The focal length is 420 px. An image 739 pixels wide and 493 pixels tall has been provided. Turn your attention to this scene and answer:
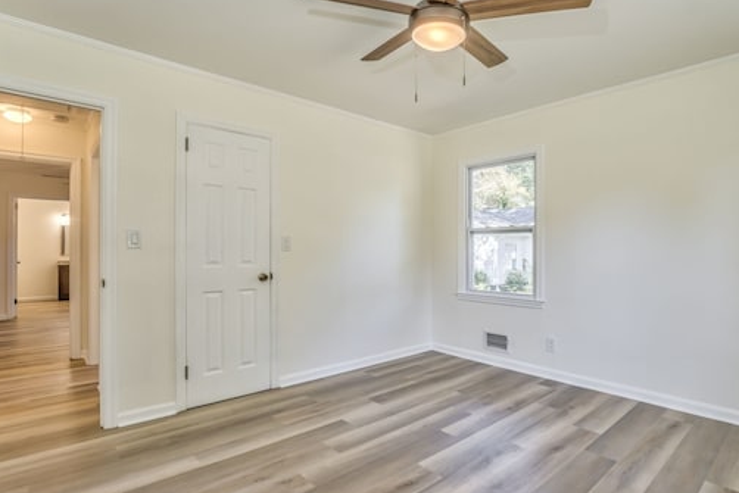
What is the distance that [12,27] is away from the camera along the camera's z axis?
2654mm

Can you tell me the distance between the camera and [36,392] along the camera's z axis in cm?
367

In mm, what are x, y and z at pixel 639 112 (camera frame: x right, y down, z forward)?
(2118, -1049, 3045)

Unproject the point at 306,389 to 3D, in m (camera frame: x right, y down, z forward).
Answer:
(-0.50, 1.20, 3.55)

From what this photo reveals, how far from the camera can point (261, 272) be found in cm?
355

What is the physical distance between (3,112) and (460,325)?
5.05 meters

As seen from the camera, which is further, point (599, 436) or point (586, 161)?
point (586, 161)

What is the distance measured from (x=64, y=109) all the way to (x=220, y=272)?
250 centimetres

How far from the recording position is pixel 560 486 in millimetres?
1986

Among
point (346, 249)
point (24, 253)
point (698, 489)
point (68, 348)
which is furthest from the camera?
point (24, 253)

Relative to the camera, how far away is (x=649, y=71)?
2.86m

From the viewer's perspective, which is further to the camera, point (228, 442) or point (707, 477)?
point (228, 442)

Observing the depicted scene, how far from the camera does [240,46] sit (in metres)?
2.83

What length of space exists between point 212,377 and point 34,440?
1024mm

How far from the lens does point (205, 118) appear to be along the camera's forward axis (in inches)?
130

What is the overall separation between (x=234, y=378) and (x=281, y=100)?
7.66 ft

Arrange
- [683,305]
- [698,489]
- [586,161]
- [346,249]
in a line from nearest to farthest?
[698,489], [683,305], [586,161], [346,249]

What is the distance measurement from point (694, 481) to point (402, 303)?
2922 mm

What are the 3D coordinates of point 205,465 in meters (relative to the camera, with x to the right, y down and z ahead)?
(-0.88, 1.19, 2.36)

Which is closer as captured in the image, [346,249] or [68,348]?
[346,249]

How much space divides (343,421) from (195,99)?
8.48ft

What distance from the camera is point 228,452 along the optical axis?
2501 millimetres

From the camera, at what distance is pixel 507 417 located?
112 inches
